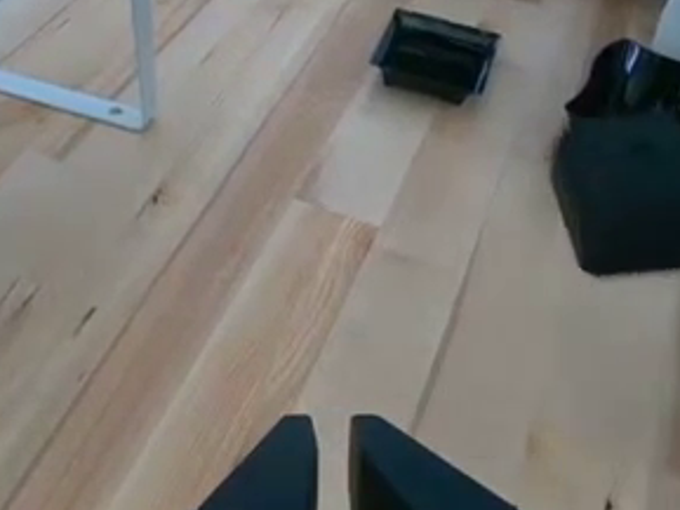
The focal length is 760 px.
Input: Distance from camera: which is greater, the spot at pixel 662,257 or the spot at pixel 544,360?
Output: the spot at pixel 544,360
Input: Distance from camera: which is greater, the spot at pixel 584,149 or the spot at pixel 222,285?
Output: the spot at pixel 222,285
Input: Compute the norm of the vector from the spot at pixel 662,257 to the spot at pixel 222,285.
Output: 17cm
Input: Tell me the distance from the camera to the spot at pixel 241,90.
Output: 42cm
